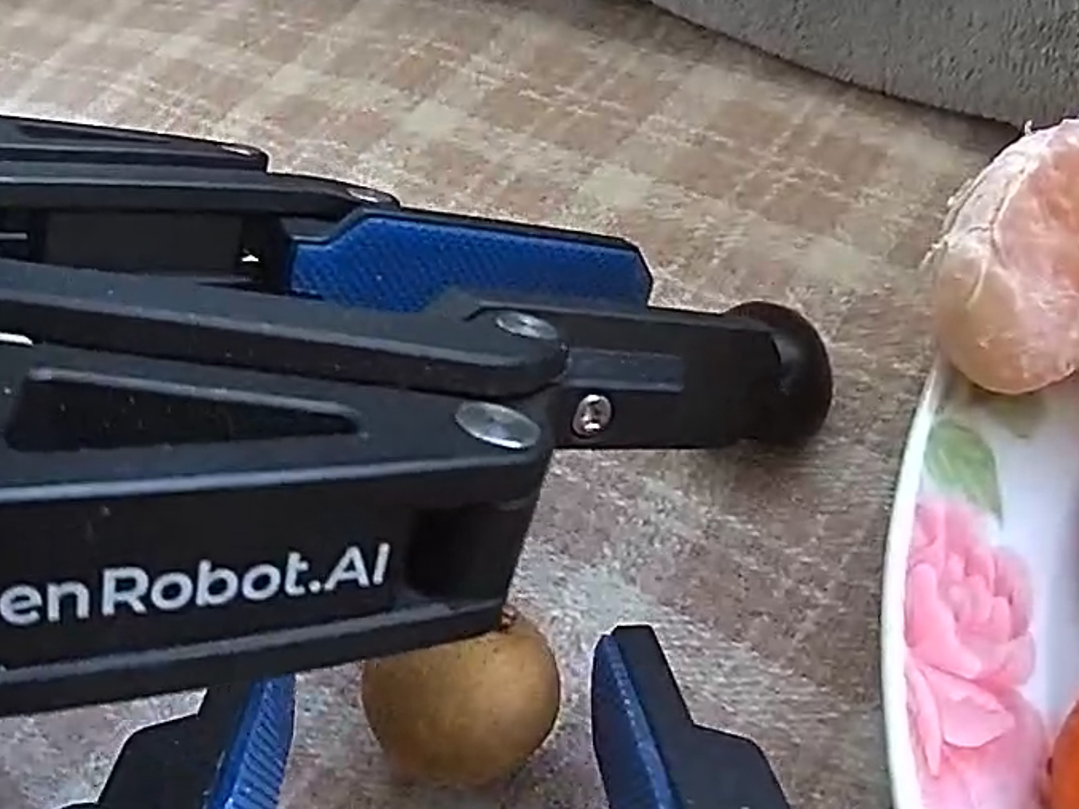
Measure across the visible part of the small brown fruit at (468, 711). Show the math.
Real span: about 2.6 cm
Edge pixels: (378, 742), (560, 680)
Apparent span = sqrt((560 - 378)^2 + (742 - 680)^2) = 192 px
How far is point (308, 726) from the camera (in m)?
0.148
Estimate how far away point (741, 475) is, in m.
0.152
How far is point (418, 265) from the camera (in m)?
0.139
